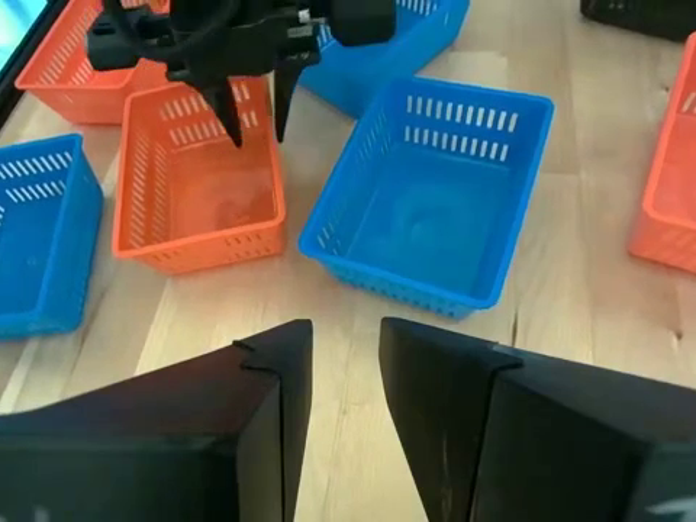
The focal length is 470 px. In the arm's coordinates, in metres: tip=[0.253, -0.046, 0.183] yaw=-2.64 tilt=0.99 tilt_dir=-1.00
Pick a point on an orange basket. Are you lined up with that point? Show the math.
Orange basket: pixel (195, 189)
Going straight down, the gripper lands at: (356, 500)
Error right in the picture ≈ -0.119 m
Error up in the picture ≈ 0.237 m
Picture right, in the arm's axes = (cos(yaw), sin(yaw)) = (cos(-2.64), sin(-2.64)) = (-0.877, -0.481)
Picture up, in the arm's axes = (-sin(yaw), cos(yaw)) = (0.481, -0.877)
Move = error right · picture right + error up · picture up = -0.119 · (-0.877, -0.481) + 0.237 · (0.481, -0.877) = (0.218, -0.151) m
Target = tip + move = (0.253, -0.046) + (0.218, -0.151) = (0.471, -0.197) m
Distance to move = √(0.218² + (-0.151)²) = 0.265 m
Lined up (within 0.02 m)? 0.265 ≥ 0.02, so no
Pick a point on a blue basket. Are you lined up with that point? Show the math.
Blue basket: pixel (427, 196)
Going straight down, the gripper lands at: (356, 500)
Error right in the picture ≈ 0.068 m
Error up in the picture ≈ 0.202 m
Picture right, in the arm's axes = (cos(yaw), sin(yaw)) = (cos(-2.64), sin(-2.64)) = (-0.877, -0.481)
Picture up, in the arm's axes = (-sin(yaw), cos(yaw)) = (0.481, -0.877)
Move = error right · picture right + error up · picture up = 0.068 · (-0.877, -0.481) + 0.202 · (0.481, -0.877) = (0.038, -0.210) m
Target = tip + move = (0.253, -0.046) + (0.038, -0.210) = (0.291, -0.256) m
Distance to move = √(0.038² + (-0.210)²) = 0.213 m
Lined up (within 0.02 m)? 0.213 ≥ 0.02, so no
